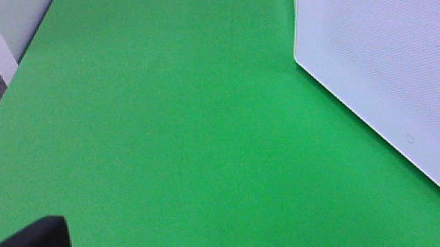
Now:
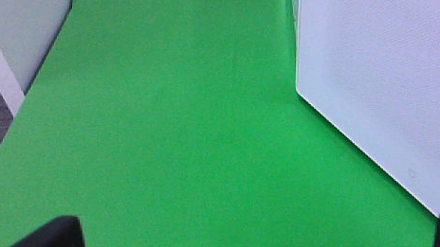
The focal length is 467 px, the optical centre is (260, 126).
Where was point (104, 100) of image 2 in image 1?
[99, 69]
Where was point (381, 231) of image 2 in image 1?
[380, 198]
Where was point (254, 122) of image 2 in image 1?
[251, 91]
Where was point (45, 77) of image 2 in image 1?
[37, 46]
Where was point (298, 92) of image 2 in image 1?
[296, 61]
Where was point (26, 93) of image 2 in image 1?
[19, 62]
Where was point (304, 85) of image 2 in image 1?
[303, 54]
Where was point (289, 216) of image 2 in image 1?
[287, 183]
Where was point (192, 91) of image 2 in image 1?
[188, 60]
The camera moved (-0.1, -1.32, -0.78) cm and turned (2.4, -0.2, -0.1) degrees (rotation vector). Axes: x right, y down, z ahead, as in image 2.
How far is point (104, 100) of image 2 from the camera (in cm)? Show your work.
Match in image 1: (99, 69)
Lens distortion: small
Without the rotation = (99, 69) rotated by (-2.4, 0.2, 0.1) degrees = (102, 89)
Shift in y = 89 - 100 = -11 px
Pixels from centre = 89 - 126 = -37 px
Depth = (focal length * move down - pixels from centre * move ahead) / shift = (467 * (-1.32) - (-37) * (-0.78)) / (-11) = (-616.44 - 28.86) / (-11) = -645.3 / (-11) = 58.7 cm
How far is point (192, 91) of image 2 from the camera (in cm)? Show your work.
Match in image 1: (188, 60)
Lens distortion: small
Without the rotation = (188, 60) rotated by (-2.4, 0.2, 0.1) degrees = (190, 80)
Shift in y = 80 - 91 = -11 px
Pixels from centre = 80 - 126 = -46 px
Depth = (focal length * move down - pixels from centre * move ahead) / shift = (467 * (-1.32) - (-46) * (-0.78)) / (-11) = (-616.44 - 35.88) / (-11) = -652.32 / (-11) = 59.3 cm
